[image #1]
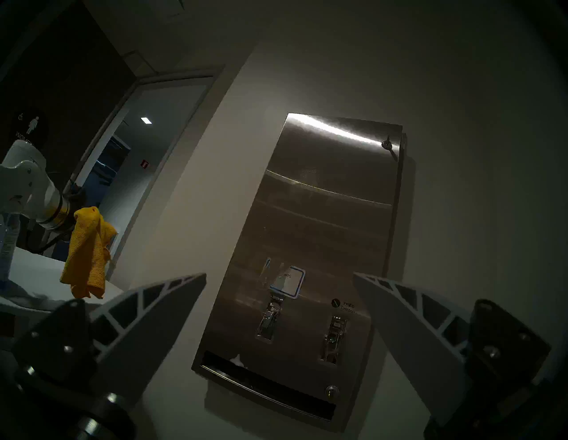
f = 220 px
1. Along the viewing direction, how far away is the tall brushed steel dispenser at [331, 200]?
Approximately 46.4 centimetres.
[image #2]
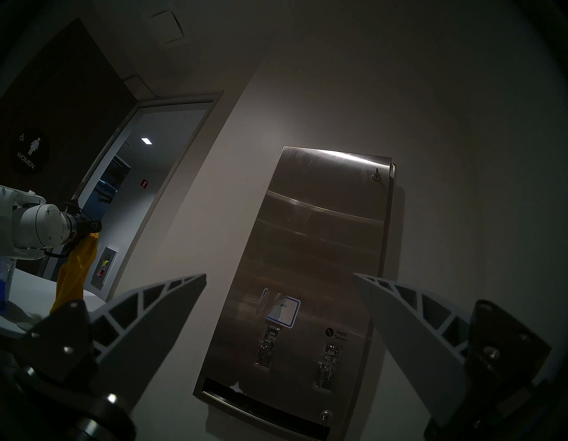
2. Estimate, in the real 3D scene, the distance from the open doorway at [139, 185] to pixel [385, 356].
My estimate is 415.9 centimetres.
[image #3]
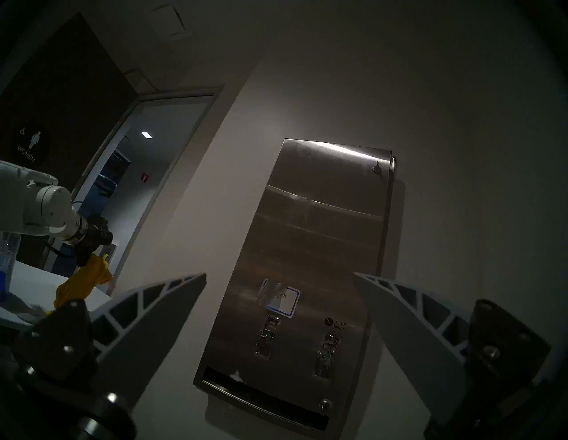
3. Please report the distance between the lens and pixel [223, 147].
It's 75.2 centimetres away.
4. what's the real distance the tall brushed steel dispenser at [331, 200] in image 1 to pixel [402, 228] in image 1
Just about 17.1 centimetres.
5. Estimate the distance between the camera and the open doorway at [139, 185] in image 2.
About 349.7 centimetres.
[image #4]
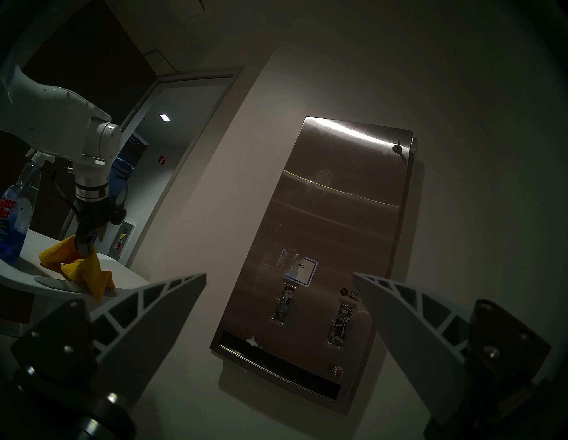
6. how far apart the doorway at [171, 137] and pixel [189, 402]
The distance is about 373.4 centimetres.
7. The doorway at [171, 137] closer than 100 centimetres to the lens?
no
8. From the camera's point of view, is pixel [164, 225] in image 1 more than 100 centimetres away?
no
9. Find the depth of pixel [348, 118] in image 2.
Estimated at 69.6 centimetres.
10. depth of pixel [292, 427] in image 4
That's 38.6 centimetres.
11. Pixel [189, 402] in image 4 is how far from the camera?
45.2 centimetres from the camera.
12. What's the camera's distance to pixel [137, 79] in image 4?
150.3 centimetres from the camera.
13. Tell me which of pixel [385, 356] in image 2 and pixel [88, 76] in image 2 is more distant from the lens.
Pixel [88, 76] in image 2 is deeper.
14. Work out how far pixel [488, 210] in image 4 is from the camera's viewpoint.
45.0 centimetres, roughly.
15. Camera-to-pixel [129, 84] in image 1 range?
152.8 centimetres.
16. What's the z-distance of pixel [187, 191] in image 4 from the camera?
Roughly 108.0 centimetres.
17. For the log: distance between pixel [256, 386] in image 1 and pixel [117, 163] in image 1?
Estimated: 458.5 centimetres.
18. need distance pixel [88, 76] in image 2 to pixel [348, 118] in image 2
Around 178.9 centimetres, point to point.
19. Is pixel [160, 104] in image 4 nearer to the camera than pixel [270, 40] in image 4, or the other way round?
It's pixel [270, 40] in image 4.
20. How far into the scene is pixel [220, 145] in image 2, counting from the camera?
Pixel [220, 145] in image 2 sits about 77.9 centimetres away.
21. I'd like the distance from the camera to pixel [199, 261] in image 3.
Its depth is about 57.9 centimetres.
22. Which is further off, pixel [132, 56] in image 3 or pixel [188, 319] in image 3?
Looks like pixel [132, 56] in image 3.
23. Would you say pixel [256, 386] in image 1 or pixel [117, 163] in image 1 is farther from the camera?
Pixel [117, 163] in image 1 is the more distant one.
